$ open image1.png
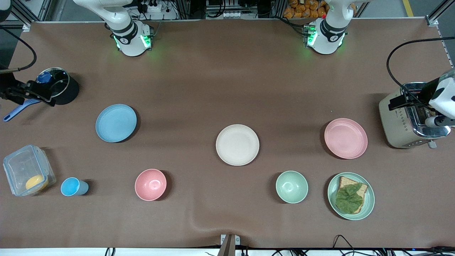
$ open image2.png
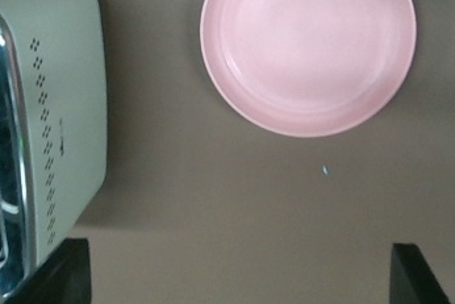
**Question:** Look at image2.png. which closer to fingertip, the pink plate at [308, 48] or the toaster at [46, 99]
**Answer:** the toaster

